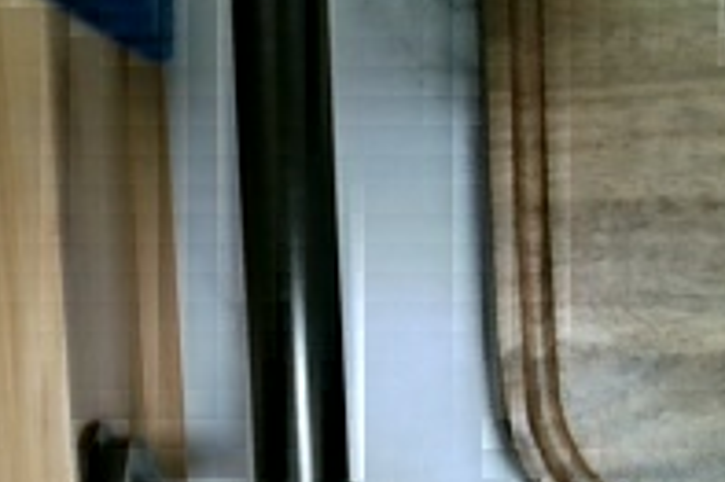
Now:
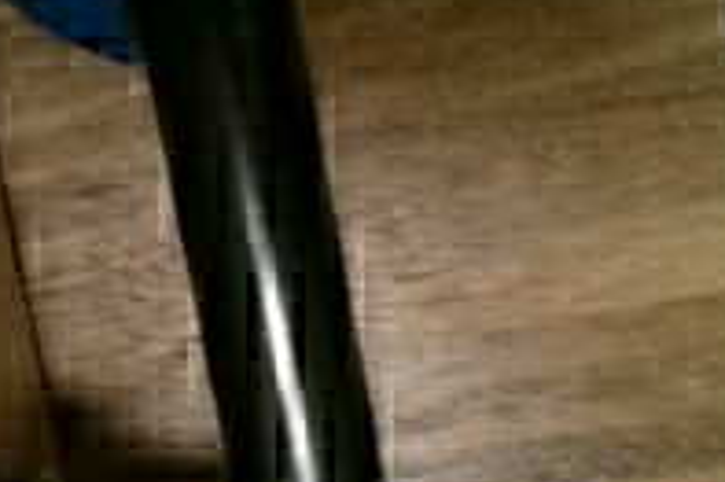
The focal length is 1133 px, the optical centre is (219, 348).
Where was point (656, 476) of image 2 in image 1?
out of view
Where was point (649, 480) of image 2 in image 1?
out of view
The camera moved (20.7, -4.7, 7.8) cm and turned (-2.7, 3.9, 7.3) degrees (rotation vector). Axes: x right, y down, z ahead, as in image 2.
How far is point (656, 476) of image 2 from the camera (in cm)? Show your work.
Same point in image 1: out of view, so can't triangulate
Depth ≈ 21.7 cm
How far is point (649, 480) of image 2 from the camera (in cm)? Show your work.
Same point in image 1: out of view, so can't triangulate
Depth ≈ 21.7 cm
